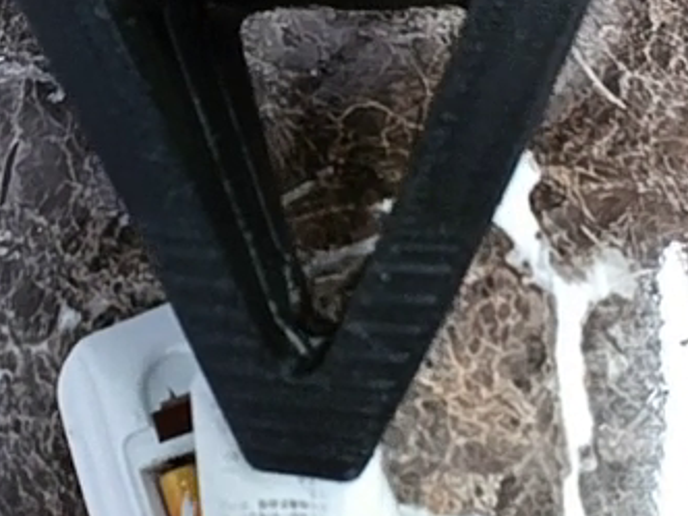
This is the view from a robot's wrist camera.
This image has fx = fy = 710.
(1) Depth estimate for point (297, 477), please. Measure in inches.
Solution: 3.4
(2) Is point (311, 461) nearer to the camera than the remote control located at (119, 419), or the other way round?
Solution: point (311, 461)
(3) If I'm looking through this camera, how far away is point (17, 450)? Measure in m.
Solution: 0.130
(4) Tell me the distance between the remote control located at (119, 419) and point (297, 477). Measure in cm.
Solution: 4.0
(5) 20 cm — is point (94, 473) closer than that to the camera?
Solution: yes
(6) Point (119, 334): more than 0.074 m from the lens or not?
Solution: yes
